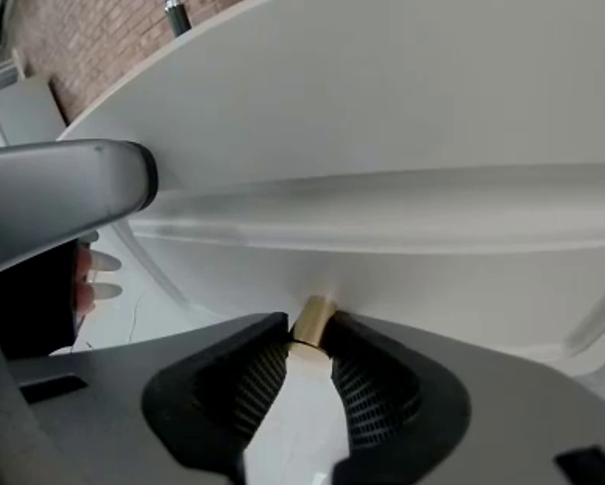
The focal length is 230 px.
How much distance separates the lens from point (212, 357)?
7.2 cm

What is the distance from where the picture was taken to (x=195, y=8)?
590 millimetres

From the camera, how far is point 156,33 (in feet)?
2.292

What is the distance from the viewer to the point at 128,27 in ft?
2.266

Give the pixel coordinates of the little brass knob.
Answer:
[315, 322]

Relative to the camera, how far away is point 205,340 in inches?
3.17

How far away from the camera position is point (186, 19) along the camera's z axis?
0.397m

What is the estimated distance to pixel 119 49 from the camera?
30.96 inches
